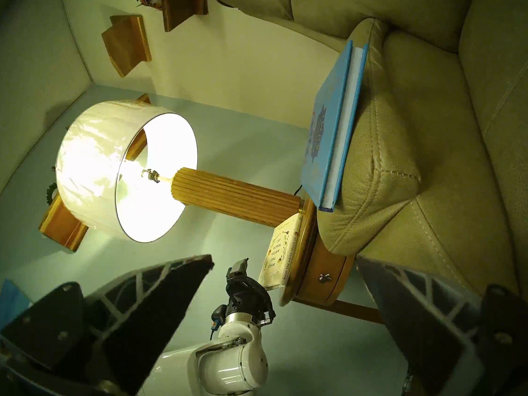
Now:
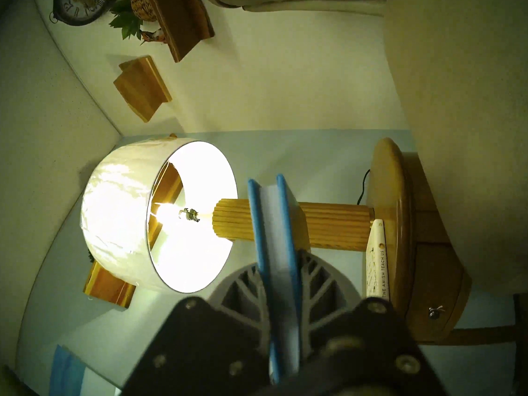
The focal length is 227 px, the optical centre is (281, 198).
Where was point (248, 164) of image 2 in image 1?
[211, 140]
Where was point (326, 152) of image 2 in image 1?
[284, 145]
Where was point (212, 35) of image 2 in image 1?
[205, 13]
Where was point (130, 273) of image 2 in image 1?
[92, 215]
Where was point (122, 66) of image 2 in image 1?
[113, 19]
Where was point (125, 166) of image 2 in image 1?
[105, 122]
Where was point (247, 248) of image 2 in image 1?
[198, 213]
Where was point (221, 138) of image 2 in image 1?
[191, 108]
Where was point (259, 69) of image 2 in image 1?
[241, 55]
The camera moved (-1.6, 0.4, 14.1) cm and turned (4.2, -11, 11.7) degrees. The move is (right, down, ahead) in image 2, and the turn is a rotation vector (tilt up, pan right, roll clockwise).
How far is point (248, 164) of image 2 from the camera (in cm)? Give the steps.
In image 1: (211, 140)
Lens distortion: small
Without the rotation = (211, 140) rotated by (-4.2, 11, -11.7) degrees = (249, 170)
Disparity in y = 170 − 164 = 6 px, too small to triangulate
Depth by eye ≈ 128.5 cm
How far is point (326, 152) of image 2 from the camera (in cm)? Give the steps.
In image 1: (284, 145)
Lens distortion: small
Without the rotation = (284, 145) rotated by (-4.2, 11, -11.7) degrees = (318, 158)
Disparity in x = 318 − 326 = -8 px, too small to triangulate
Depth by eye ≈ 122.7 cm
